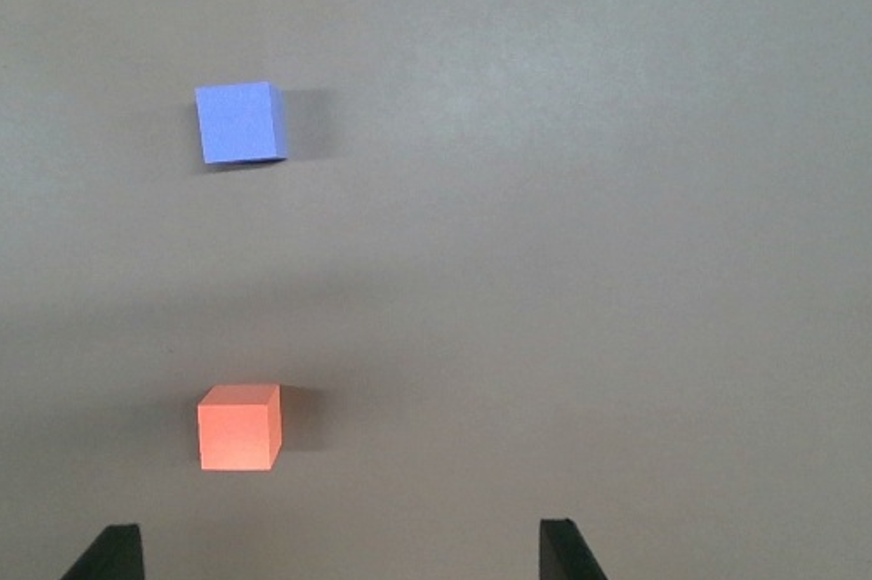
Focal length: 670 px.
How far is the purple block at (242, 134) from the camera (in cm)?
52.9
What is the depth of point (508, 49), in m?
0.575
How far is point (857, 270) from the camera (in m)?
0.602
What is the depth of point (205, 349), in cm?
63.2
